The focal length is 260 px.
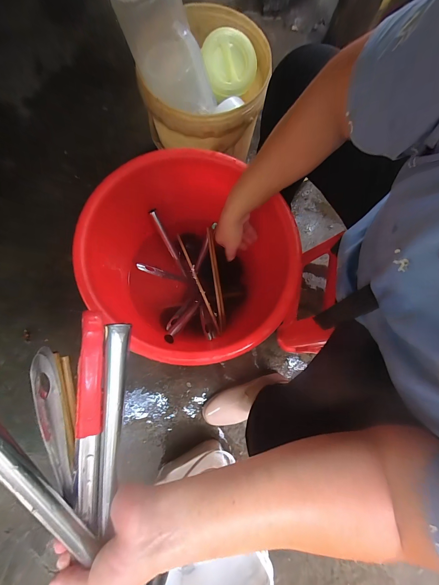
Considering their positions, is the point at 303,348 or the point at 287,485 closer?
the point at 287,485

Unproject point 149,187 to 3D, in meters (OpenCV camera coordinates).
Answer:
(-0.144, -0.214, 0.533)

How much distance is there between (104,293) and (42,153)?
0.65 metres

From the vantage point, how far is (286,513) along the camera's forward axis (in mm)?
231

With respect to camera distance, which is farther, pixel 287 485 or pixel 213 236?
pixel 213 236

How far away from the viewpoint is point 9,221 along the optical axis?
81.8 cm

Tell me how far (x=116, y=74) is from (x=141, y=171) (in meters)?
0.70

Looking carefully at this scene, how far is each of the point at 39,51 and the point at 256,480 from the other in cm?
147.3

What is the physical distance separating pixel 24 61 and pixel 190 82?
75.4cm

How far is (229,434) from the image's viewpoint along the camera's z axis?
2.553 feet

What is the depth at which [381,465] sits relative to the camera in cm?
23.6

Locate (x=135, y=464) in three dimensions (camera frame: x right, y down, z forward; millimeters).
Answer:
(-226, 465, 705)

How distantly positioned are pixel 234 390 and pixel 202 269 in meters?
0.34

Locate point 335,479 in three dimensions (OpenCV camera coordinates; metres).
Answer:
(0.105, 0.169, 0.236)

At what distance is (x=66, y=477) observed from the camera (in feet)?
0.79

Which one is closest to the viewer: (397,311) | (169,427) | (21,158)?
(397,311)

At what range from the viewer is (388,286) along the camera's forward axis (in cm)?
25.8

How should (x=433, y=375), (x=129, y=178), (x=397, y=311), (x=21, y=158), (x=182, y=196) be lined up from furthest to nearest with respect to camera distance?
1. (x=21, y=158)
2. (x=182, y=196)
3. (x=129, y=178)
4. (x=397, y=311)
5. (x=433, y=375)

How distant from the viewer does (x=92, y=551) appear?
24.1cm

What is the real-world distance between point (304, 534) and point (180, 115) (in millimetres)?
679

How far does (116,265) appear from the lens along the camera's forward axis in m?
0.55

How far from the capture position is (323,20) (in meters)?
0.96

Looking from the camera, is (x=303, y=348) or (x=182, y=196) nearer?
(x=182, y=196)
